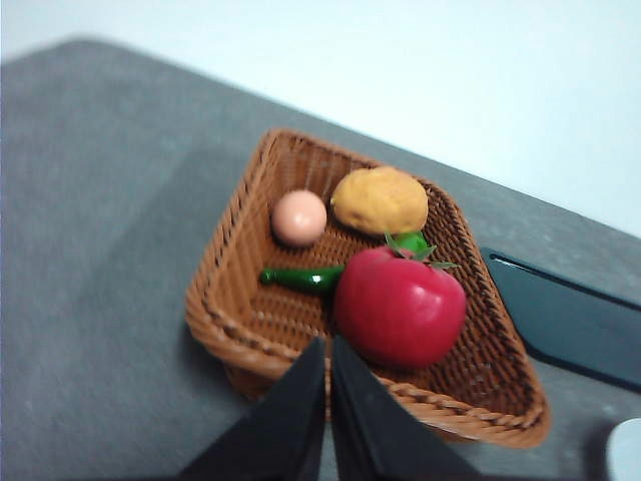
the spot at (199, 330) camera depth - 19.7 centimeters
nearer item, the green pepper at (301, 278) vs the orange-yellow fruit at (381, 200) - the green pepper
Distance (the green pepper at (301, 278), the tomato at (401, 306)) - 8.6 centimeters
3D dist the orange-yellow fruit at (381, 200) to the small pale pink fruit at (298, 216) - 8.1 centimeters
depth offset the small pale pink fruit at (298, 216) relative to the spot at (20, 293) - 9.3 centimeters
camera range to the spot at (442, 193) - 44.8 centimeters
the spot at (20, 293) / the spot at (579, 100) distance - 76.5 centimeters
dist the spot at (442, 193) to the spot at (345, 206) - 11.4 centimeters
